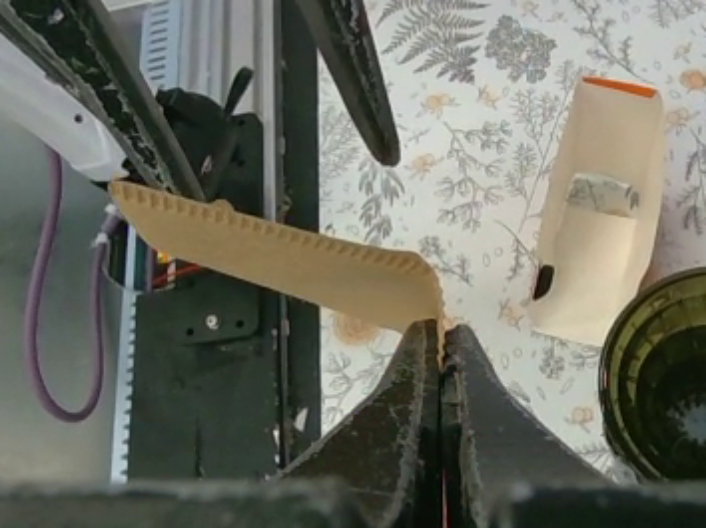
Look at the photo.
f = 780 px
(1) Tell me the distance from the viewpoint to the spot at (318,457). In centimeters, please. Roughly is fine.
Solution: approx. 9 cm
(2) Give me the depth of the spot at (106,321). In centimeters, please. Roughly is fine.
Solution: approx. 65 cm
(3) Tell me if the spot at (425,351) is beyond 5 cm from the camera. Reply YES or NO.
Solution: YES
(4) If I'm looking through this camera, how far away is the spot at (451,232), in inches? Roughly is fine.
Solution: approx. 23 in
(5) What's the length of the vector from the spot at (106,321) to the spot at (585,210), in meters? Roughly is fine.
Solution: approx. 0.38 m
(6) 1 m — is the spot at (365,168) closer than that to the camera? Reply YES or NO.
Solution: YES
